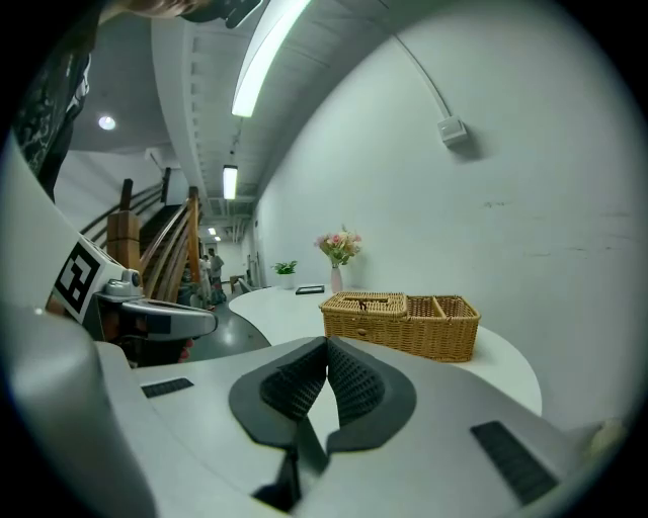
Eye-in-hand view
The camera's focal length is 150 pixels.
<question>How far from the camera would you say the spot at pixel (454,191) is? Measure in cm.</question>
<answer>Close to 40.8 cm.</answer>
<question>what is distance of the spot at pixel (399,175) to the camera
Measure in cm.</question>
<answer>The spot at pixel (399,175) sits about 56.7 cm away.</answer>
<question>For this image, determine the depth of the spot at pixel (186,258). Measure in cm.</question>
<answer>That's 214.1 cm.</answer>
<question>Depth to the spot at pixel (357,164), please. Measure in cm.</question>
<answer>Depth: 74.6 cm.</answer>
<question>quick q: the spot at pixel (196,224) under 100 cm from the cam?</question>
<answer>no</answer>
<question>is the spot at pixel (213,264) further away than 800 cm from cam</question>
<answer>no</answer>
